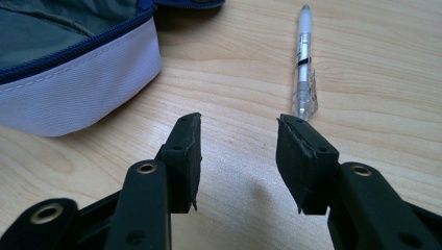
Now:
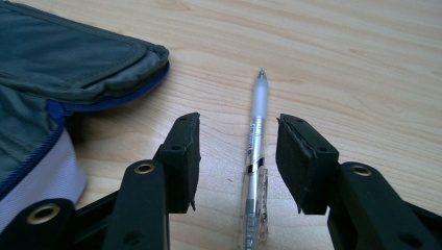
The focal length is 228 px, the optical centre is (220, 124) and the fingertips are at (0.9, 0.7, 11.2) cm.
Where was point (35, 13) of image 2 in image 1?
out of view
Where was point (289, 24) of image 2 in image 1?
out of view
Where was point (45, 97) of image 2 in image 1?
out of view
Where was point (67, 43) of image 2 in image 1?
out of view
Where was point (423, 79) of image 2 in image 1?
out of view
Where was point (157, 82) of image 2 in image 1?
[219, 4]
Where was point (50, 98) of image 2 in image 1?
out of view
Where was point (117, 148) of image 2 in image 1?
[183, 51]
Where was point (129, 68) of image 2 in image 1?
out of view
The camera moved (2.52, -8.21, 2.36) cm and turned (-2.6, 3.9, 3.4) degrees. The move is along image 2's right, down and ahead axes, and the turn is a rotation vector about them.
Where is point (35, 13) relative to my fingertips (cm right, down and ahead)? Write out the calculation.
Same point in image 1: out of view, so can't triangulate
Depth ≈ 21.3 cm
Right of the camera ≈ -17.5 cm
Down from the camera ≈ -10.6 cm
Offset = (right, down, depth) − fingertips = (-17.5, -10.6, 21.3) − (0.9, 0.7, 11.2) = (-18.4, -11.3, 10.1) cm
Is that point where the fingertips would close? no
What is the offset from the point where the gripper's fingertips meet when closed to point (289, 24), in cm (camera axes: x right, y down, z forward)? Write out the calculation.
Same point in image 1: out of view, so can't triangulate
Depth ≈ 24.2 cm
Right of the camera ≈ 7.4 cm
Down from the camera ≈ -10.8 cm
Offset = (right, down, depth) − fingertips = (7.4, -10.8, 24.2) − (0.9, 0.7, 11.2) = (6.5, -11.5, 13.0) cm
Is that point where the fingertips would close? no
